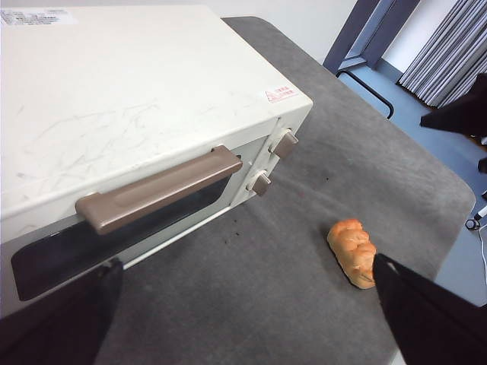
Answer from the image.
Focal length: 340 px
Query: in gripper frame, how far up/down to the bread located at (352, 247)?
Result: It's 19.6 centimetres down in the gripper's frame.
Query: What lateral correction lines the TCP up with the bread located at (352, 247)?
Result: Something like 15.1 centimetres to the right.
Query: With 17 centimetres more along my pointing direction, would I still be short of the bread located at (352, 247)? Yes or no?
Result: Yes
